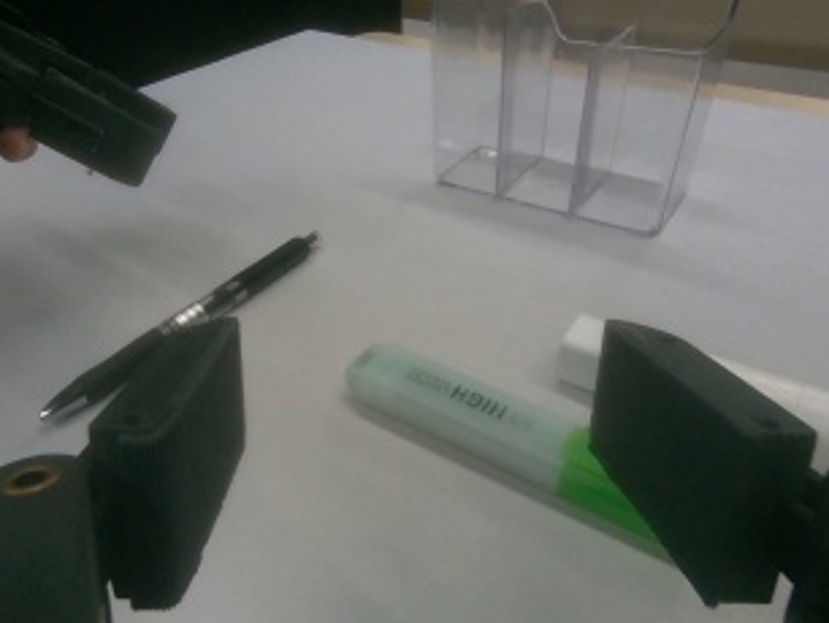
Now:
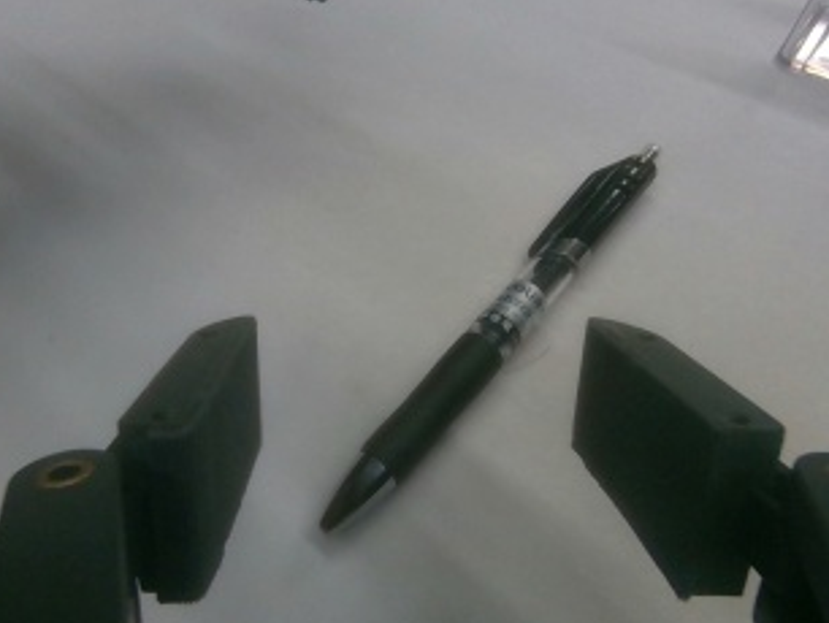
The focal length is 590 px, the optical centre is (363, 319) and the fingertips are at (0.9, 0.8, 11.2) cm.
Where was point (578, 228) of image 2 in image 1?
[242, 276]
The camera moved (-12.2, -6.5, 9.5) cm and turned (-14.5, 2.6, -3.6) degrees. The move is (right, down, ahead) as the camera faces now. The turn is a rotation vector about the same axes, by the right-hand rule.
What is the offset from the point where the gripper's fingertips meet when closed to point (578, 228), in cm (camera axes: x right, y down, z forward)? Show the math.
In image 1: (242, 276)
Lens distortion: small
With the camera's turn undone = (242, 276) rotated by (14.5, -2.6, 3.6) degrees = (214, 109)
Shift in x = 214 - 578 = -364 px
Pixels from centre = 214 - 363 = -149 px
Depth = (focal length * move right - pixels from centre * move ahead) / shift = (590 * (-12.2) - (-149) * 9.5) / (-364) = (-7198 - (-1415.5)) / (-364) = -5782.5 / (-364) = 15.9 cm
Right of the camera = (x - centre x) * depth / focal length = (578 - 363) * 15.9 / 590 = 5.8 cm
Down from the camera = (y - centre y) * depth / focal length = (228 - 319) * 15.9 / 590 = -2.5 cm
Offset = (right, down, depth) - fingertips = (5.8, -2.5, 15.9) - (0.9, 0.8, 11.2) = (4.9, -3.3, 4.7) cm
Between the fingers? no
